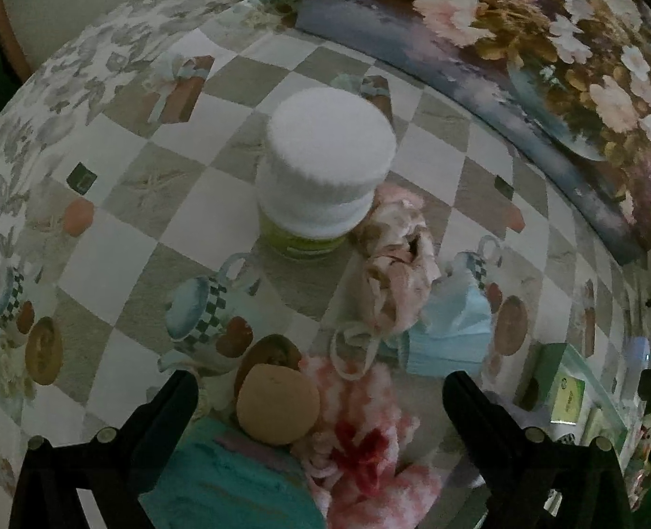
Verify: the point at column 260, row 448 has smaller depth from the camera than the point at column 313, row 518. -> No
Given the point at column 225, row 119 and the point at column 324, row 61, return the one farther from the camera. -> The point at column 324, row 61, by depth.
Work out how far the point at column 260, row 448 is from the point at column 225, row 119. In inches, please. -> Around 10 inches, point to point.
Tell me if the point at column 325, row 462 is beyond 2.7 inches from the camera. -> Yes
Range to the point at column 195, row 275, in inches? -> Estimated at 7 inches.
